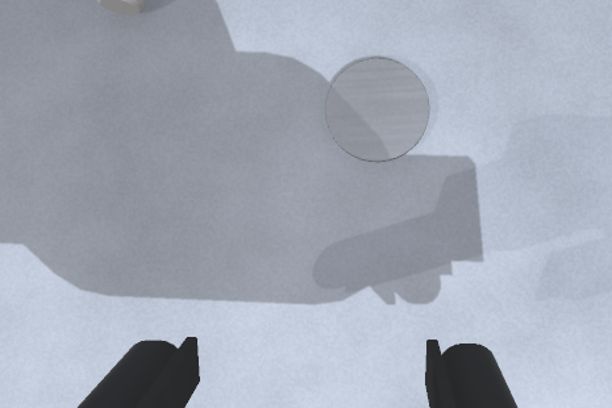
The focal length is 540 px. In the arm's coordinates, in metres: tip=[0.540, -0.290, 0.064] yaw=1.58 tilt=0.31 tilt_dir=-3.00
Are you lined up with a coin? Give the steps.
Coin: pixel (377, 109)
Spot straight below the gripper: (326, 341)
Offset right in the picture ≈ 0.011 m
Offset up in the picture ≈ 0.054 m
Picture right, in the arm's axes = (cos(yaw), sin(yaw)) = (cos(1.58), sin(1.58)) = (-0.009, 1.000)
Picture up, in the arm's axes = (-sin(yaw), cos(yaw)) = (-1.000, -0.009)
Move = offset right × picture right + offset up × picture up = 0.011 × (-0.009, 1.000) + 0.054 × (-1.000, -0.009) = (-0.054, 0.011) m
Target = tip + move = (0.540, -0.290) + (-0.054, 0.011) = (0.486, -0.279) m
Length of the move = √((-0.054)² + 0.011²) = 0.055 m
Lined up (within 0.02 m)? 0.055 ≥ 0.02, so no
